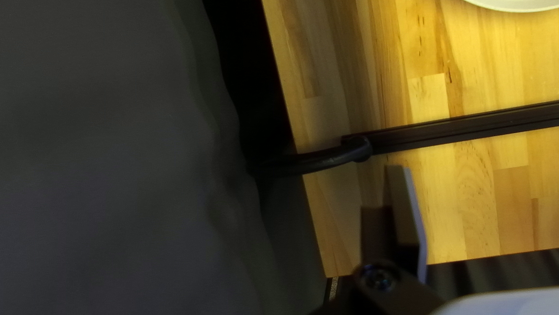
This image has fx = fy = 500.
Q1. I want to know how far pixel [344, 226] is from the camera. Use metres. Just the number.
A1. 0.521

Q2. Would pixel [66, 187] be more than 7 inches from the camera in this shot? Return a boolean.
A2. true

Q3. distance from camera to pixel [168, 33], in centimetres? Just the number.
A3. 51.2

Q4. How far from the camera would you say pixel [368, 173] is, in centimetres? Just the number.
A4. 49.8

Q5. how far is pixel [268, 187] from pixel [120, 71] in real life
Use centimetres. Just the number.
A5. 25.2

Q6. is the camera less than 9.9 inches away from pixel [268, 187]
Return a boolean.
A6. false

